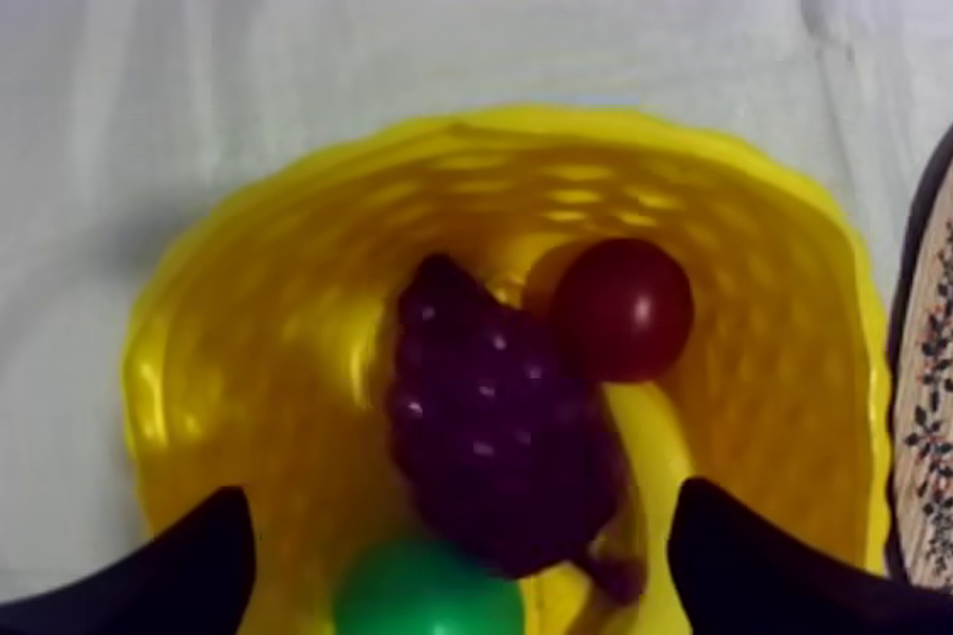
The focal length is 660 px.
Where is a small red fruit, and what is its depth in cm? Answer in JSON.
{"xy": [620, 301], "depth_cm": 21.8}
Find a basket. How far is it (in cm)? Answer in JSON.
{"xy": [490, 186], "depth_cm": 18.9}
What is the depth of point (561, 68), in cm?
24.6
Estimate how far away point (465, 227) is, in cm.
21.9
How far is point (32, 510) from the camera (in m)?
0.312
